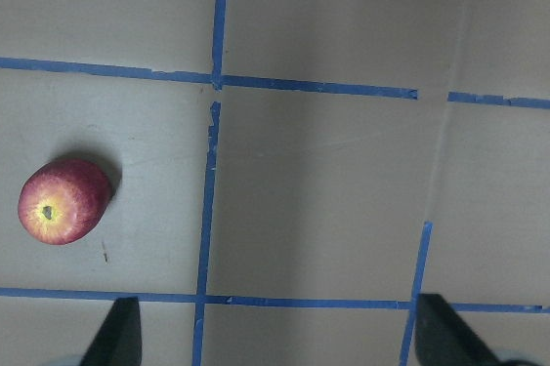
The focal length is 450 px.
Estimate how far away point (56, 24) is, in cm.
42.2
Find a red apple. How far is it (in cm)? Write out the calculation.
Position in the image: (63, 200)
Edge pixels: (30, 234), (98, 166)
Size in pixels = sqrt((98 - 30)^2 + (234 - 166)^2) = 96 px
Physical size ≈ 8.5 cm
Depth = focal length * physical size / size in pixels = 450 * 8.5 / 96 = 39.8 cm
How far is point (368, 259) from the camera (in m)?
0.50
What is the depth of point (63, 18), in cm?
42.1
